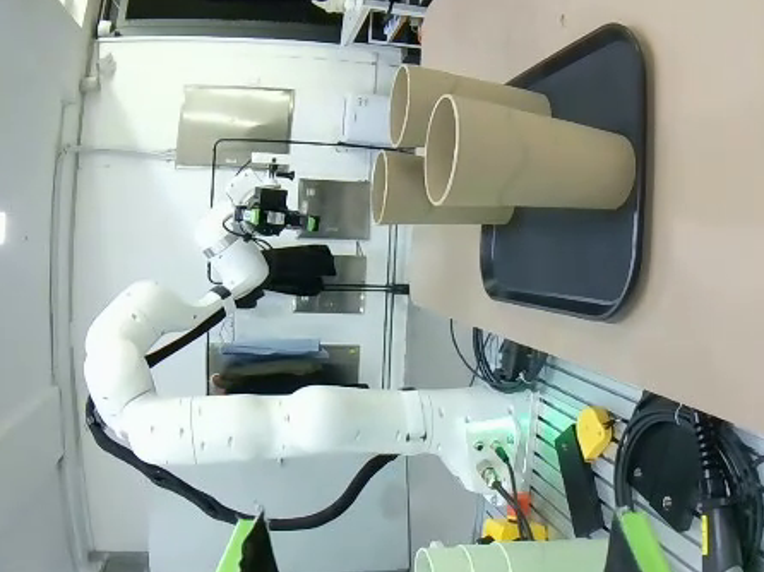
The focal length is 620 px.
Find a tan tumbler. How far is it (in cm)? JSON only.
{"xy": [490, 156], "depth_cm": 43.1}
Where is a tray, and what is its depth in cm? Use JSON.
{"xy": [571, 262], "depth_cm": 58.1}
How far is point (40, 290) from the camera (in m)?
3.188
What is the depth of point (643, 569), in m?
0.109
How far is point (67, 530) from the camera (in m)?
3.559
